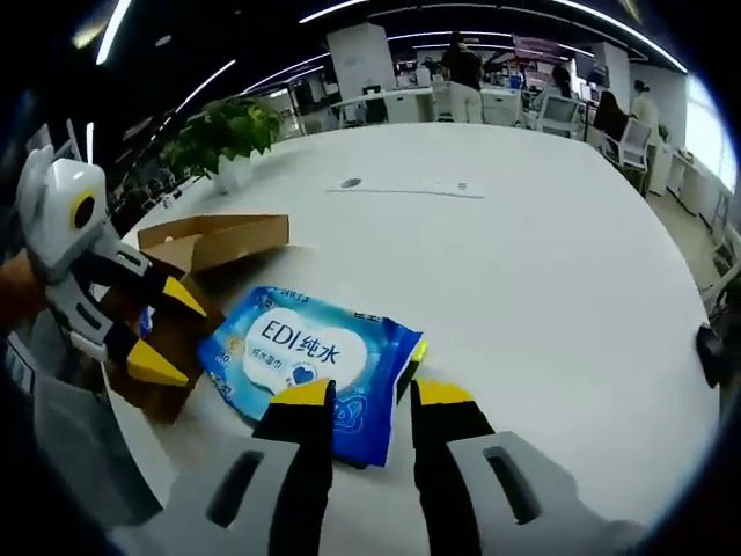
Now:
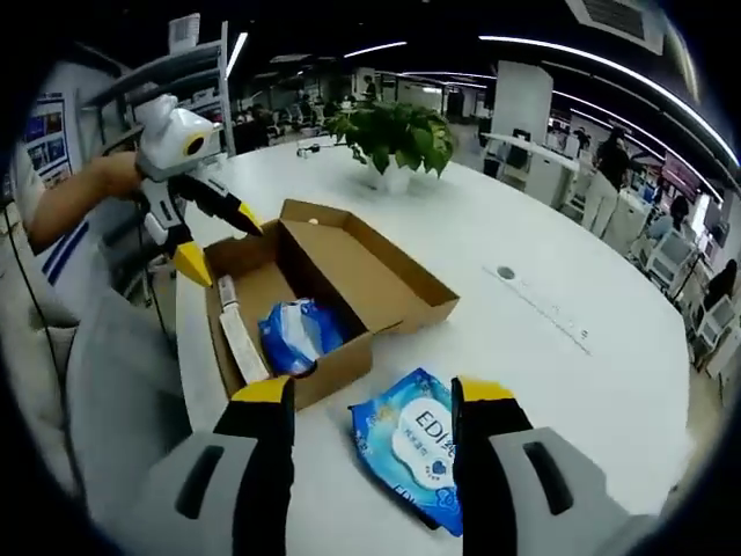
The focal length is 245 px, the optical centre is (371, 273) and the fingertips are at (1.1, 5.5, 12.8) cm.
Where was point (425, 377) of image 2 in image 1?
[263, 292]
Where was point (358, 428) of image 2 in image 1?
[210, 369]
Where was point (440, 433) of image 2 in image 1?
[291, 336]
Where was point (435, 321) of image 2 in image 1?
[277, 250]
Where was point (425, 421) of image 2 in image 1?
[271, 331]
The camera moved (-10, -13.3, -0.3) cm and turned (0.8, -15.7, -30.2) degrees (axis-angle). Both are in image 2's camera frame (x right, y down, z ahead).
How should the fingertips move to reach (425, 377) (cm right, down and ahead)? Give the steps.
Match in image 1: (263, 292)
Lens distortion: too large to triangulate
Depth: about 24.8 cm
Right of the camera: about 5.9 cm
Down from the camera: about 11.4 cm
From the fingertips = (right, down, depth) - fingertips = (5.9, 11.4, 24.8) - (1.1, 5.5, 12.8) = (4.8, 5.9, 12.0) cm
Between the fingers? no
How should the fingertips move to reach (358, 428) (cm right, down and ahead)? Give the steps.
Match in image 1: (210, 369)
Lens distortion: too large to triangulate
Depth: about 20.2 cm
Right of the camera: about -1.3 cm
Down from the camera: about 14.9 cm
From the fingertips = (right, down, depth) - fingertips = (-1.3, 14.9, 20.2) - (1.1, 5.5, 12.8) = (-2.4, 9.4, 7.4) cm
Between the fingers? no
